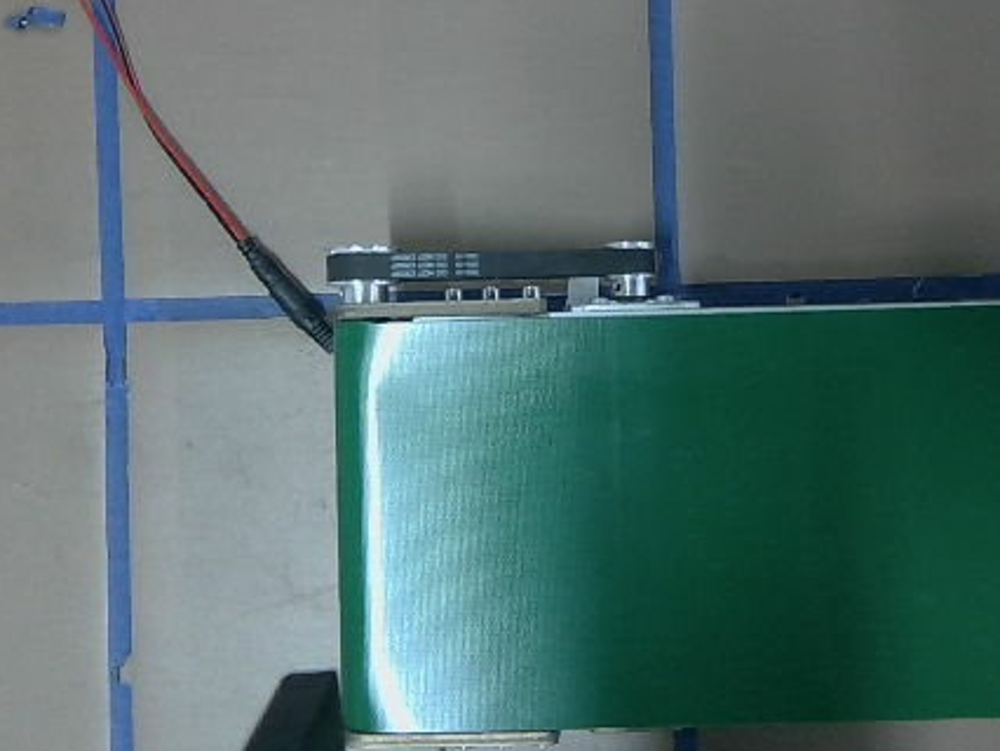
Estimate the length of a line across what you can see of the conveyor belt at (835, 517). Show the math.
Physical size ≈ 14.6 cm
Edges: (829, 310), (841, 718)
Apparent size = sqrt((841 - 829)^2 + (718 - 310)^2) = 408 px
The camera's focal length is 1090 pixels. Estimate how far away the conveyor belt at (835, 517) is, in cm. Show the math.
Depth = focal length * physical size / apparent size = 1090 * 14.6 / 408 = 39.0 cm
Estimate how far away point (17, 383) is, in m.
0.470
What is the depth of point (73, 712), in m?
0.468
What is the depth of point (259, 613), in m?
0.467
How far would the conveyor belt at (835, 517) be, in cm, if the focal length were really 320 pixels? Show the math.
Depth = focal length * physical size / apparent size = 320 * 14.6 / 408 = 11.5 cm
